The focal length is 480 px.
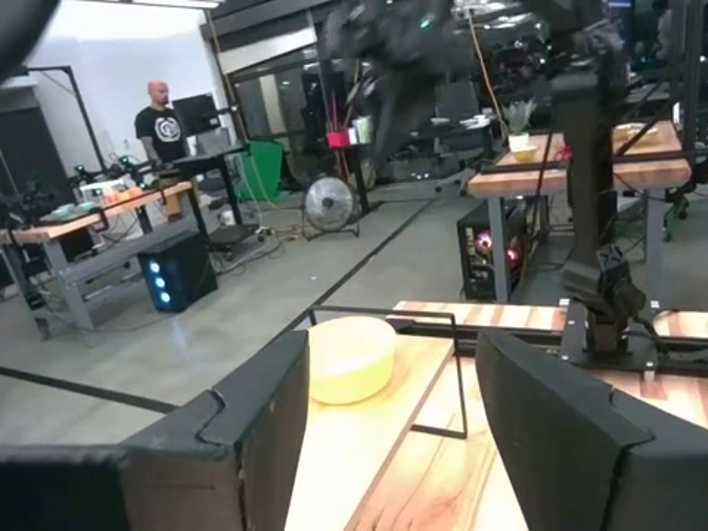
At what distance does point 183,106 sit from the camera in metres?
4.186

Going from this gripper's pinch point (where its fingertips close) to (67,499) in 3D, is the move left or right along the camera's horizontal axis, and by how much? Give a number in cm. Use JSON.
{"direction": "left", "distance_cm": 3.2}

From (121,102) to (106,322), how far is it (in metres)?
2.322

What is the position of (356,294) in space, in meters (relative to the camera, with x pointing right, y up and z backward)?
(0.014, -0.196, -3.255)

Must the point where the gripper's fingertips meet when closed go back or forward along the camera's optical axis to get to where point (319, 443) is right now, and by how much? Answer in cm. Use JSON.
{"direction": "forward", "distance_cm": 33.3}

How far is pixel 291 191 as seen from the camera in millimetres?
5744

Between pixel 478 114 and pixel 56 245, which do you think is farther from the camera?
pixel 478 114

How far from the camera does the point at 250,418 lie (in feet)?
0.214

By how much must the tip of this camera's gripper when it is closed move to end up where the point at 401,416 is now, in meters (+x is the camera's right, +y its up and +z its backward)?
(0.036, -0.124, -0.345)

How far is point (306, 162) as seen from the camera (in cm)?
557.0

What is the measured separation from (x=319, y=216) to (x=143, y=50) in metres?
2.481

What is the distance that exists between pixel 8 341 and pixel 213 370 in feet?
6.974

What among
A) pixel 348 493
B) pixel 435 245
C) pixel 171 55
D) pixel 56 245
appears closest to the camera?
pixel 348 493

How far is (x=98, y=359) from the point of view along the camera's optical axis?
10.007 ft

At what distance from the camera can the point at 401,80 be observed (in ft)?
1.439

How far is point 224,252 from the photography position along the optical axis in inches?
178.23

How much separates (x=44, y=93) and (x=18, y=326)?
214.1 cm

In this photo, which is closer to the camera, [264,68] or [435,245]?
[435,245]

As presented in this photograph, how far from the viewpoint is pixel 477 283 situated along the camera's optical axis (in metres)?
2.735

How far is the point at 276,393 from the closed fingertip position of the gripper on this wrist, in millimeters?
41

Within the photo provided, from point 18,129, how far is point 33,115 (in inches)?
7.33

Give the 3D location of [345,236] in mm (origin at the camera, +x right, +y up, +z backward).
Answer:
(-78, 271, -4526)

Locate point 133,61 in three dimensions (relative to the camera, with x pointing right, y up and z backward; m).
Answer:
(-2.199, 2.037, -4.746)

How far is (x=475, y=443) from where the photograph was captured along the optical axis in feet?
1.988

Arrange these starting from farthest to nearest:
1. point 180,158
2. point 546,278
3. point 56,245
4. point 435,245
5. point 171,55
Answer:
point 171,55
point 180,158
point 435,245
point 56,245
point 546,278

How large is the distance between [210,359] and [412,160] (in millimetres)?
3336

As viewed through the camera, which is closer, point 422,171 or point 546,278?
point 546,278
